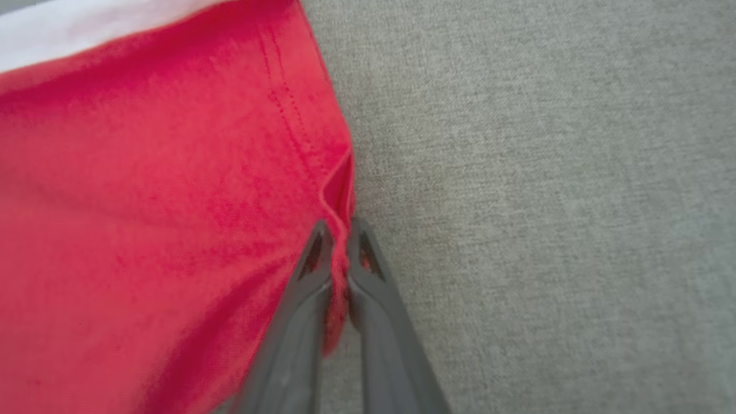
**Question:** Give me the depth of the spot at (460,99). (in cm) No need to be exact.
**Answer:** 11

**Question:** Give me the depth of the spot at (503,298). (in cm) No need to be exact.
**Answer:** 9

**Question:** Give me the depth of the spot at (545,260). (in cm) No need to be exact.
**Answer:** 9

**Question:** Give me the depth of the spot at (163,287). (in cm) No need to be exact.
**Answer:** 10

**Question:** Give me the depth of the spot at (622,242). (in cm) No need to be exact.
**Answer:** 9

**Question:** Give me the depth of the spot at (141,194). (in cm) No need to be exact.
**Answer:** 10

